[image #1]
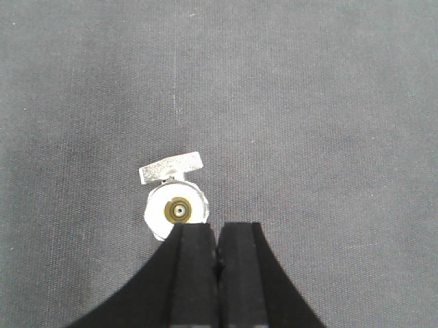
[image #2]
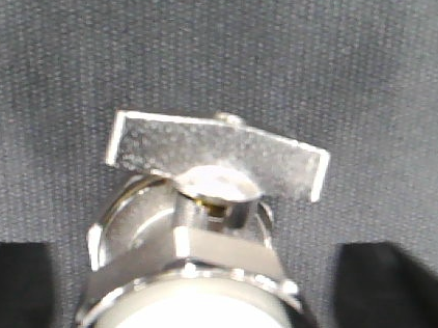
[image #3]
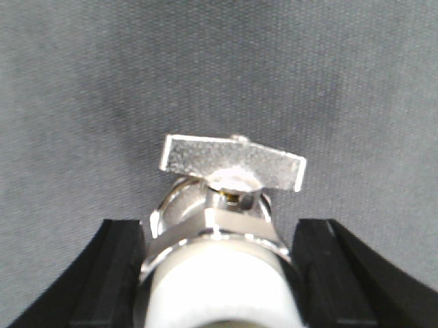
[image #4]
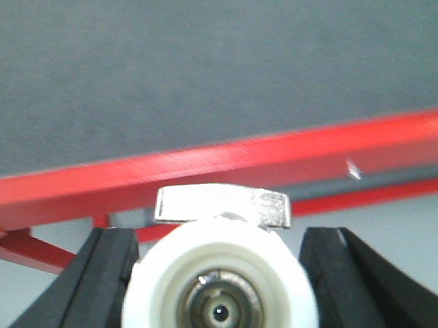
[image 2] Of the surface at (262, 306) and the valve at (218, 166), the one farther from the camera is the valve at (218, 166).
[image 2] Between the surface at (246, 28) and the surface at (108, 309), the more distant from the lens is the surface at (246, 28).
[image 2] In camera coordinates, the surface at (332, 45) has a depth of 164 mm.
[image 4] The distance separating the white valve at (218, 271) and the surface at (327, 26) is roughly 500 mm.
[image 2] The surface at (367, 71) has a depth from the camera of 168 mm.
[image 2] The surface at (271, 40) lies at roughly 162 mm from the camera.
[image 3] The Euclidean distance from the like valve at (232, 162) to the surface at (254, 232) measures 31 mm.
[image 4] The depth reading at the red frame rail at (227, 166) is 390 mm.
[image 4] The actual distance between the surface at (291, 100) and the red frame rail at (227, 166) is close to 133 mm.
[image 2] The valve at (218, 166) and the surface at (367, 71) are 75 mm apart.
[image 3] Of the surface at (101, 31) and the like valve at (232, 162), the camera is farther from the surface at (101, 31).
